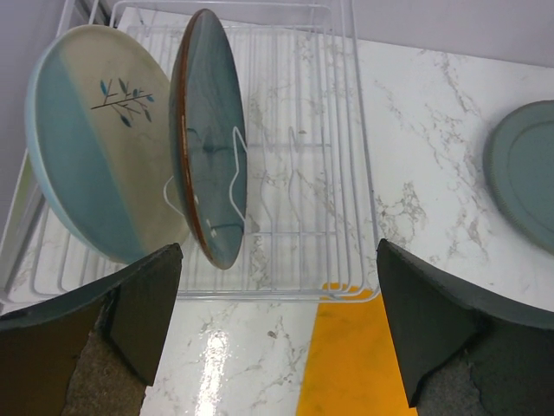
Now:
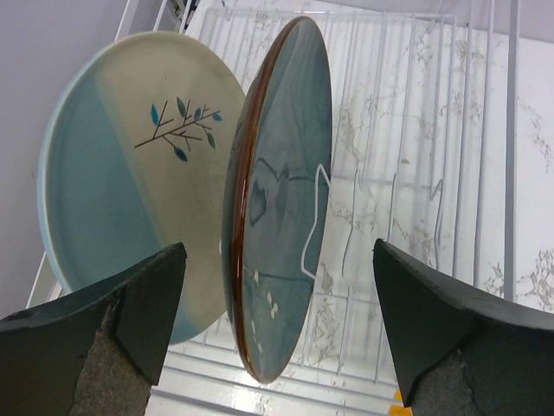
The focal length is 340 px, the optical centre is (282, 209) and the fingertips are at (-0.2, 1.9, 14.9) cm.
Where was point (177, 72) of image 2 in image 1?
[117, 59]
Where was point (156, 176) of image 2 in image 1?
[109, 134]
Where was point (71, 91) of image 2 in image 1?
[43, 63]
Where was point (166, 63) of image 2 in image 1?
[108, 51]
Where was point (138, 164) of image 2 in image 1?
[96, 122]
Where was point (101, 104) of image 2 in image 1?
[66, 73]
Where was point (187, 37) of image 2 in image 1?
[122, 33]
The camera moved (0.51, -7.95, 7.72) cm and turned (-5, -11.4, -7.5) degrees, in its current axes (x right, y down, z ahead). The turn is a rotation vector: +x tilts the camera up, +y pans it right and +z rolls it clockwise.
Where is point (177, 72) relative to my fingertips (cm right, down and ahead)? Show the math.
Same point in image 1: (117, 59)
Lens distortion: small
Corrected for the turn = (117, 59) rotated by (5, 11.4, 7.5) degrees = (210, 18)
Shift in y = 18 − 72 = -54 px
Pixels from centre = 18 − 209 = -191 px
Depth = (focal length × move down − pixels from centre × move ahead) ÷ shift = (340 × (-7.95) − (-191) × 7.72) ÷ (-54) = (-2703 − (-1474.52)) ÷ (-54) = -1228.48 ÷ (-54) = 22.7 cm
Right of the camera = (x − centre x) × depth ÷ focal length = (177 − 282) × 22.7 ÷ 340 = -7.0 cm
Down from the camera = (y − centre y) × depth ÷ focal length = (72 − 209) × 22.7 ÷ 340 = -9.1 cm
Offset = (right, down, depth) − fingertips = (-7.0, -9.1, 22.7) − (-0.2, 1.9, 14.9) = (-6.8, -11.0, 7.8) cm
Is that point where the fingertips would close? no
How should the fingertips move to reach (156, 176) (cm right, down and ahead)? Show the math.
Same point in image 1: (109, 134)
Lens distortion: small
Corrected for the turn = (109, 134) rotated by (5, 11.4, 7.5) degrees = (196, 92)
Shift in y = 92 − 176 = -84 px
Pixels from centre = 92 − 209 = -117 px
Depth = (focal length × move down − pixels from centre × move ahead) ÷ shift = (340 × (-7.95) − (-117) × 7.72) ÷ (-84) = (-2703 − (-903.24)) ÷ (-84) = -1799.76 ÷ (-84) = 21.4 cm
Right of the camera = (x − centre x) × depth ÷ focal length = (156 − 282) × 21.4 ÷ 340 = -7.9 cm
Down from the camera = (y − centre y) × depth ÷ focal length = (176 − 209) × 21.4 ÷ 340 = -2.1 cm
Offset = (right, down, depth) − fingertips = (-7.9, -2.1, 21.4) − (-0.2, 1.9, 14.9) = (-7.7, -4.0, 6.5) cm
Is that point where the fingertips would close? no
